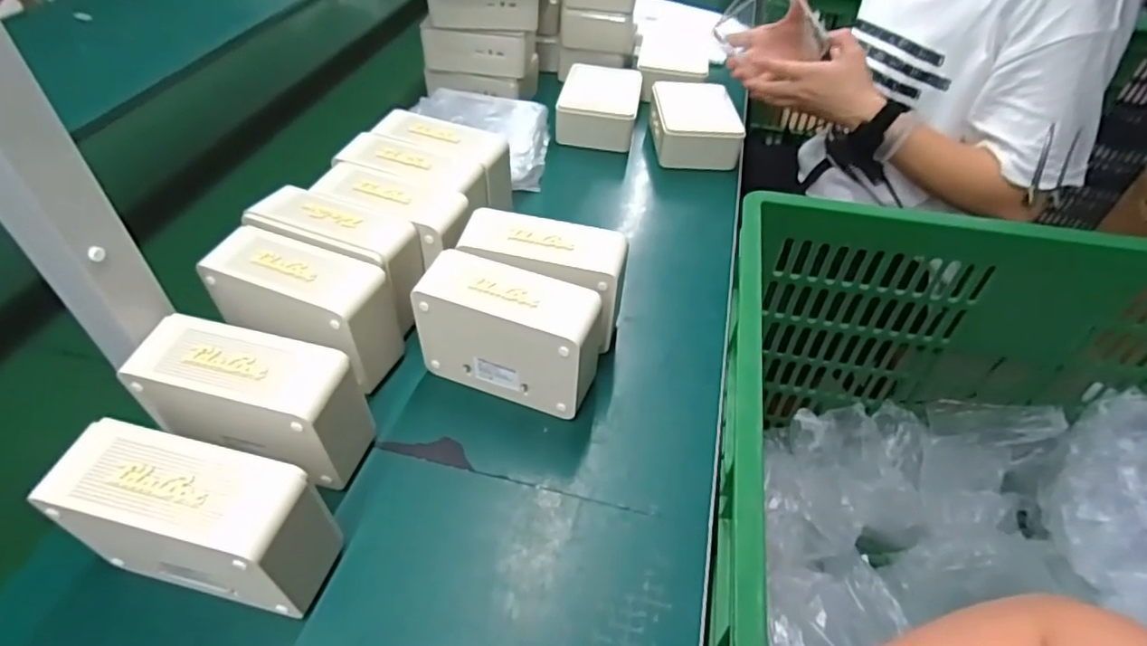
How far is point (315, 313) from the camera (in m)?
0.46
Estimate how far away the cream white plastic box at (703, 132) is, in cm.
81.2
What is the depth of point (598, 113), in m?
0.80
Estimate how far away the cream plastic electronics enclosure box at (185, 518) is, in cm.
36.6
